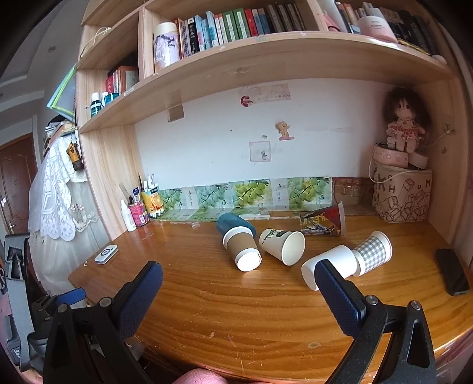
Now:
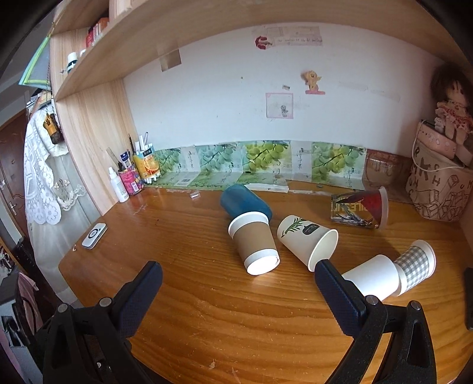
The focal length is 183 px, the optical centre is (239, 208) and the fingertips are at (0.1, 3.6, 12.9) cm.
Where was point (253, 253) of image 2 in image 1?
[239, 252]
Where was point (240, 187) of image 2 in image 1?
[231, 214]
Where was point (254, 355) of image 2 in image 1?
[245, 324]
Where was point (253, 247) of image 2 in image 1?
[239, 248]
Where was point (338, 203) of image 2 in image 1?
[305, 218]
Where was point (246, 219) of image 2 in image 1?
[234, 232]
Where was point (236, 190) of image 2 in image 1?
[228, 216]
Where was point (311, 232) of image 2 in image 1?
[282, 235]
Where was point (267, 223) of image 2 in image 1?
[251, 234]
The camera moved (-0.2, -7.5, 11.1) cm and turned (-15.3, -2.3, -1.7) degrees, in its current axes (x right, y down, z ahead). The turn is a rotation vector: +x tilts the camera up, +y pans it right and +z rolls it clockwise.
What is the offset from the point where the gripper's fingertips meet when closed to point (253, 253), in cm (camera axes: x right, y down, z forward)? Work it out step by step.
Same point in image 1: (239, 252)
Lens distortion: small
With the camera's turn undone = (239, 252) rotated by (15.3, 2.3, 1.7) degrees = (246, 202)
Disparity in y = 202 - 253 = -51 px
Pixels from centre = 202 - 208 = -6 px
Depth = (focal length · move down - pixels from centre · move ahead) / disparity = (183 · (-7.5) - (-6) · 11.1) / (-51) = (-1372.5 - (-66.6)) / (-51) = -1305.9 / (-51) = 25.6 cm
Right of the camera = (x - centre x) · depth / focal length = (253 - 239) · 25.6 / 183 = 2.0 cm
Down from the camera = (y - centre y) · depth / focal length = (253 - 208) · 25.6 / 183 = 6.3 cm
From the fingertips = (right, down, depth) - fingertips = (2.0, 6.3, 25.6) - (0.1, 3.6, 12.9) = (1.9, 2.7, 12.7) cm
Is that point where the fingertips would close? no
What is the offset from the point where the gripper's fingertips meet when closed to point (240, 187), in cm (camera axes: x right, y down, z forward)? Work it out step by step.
Same point in image 1: (231, 214)
Lens distortion: small
With the camera's turn undone = (231, 214) rotated by (15.3, 2.3, 1.7) degrees = (239, 164)
Disparity in y = 164 - 187 = -23 px
Pixels from centre = 164 - 208 = -44 px
Depth = (focal length · move down - pixels from centre · move ahead) / disparity = (183 · (-7.5) - (-44) · 11.1) / (-23) = (-1372.5 - (-488.4)) / (-23) = -884.1 / (-23) = 38.4 cm
Right of the camera ≈ 0.2 cm
Down from the camera ≈ -4.6 cm
From the fingertips = (right, down, depth) - fingertips = (0.2, -4.6, 38.4) - (0.1, 3.6, 12.9) = (0.1, -8.2, 25.5) cm
Is that point where the fingertips would close? no
